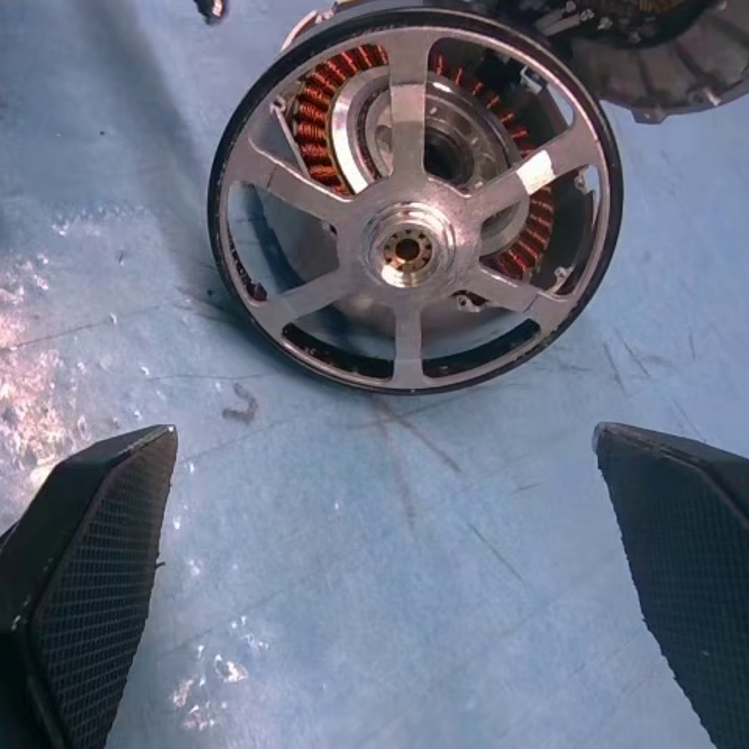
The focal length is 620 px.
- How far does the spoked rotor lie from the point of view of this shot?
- 4.9 inches
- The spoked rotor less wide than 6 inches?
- yep
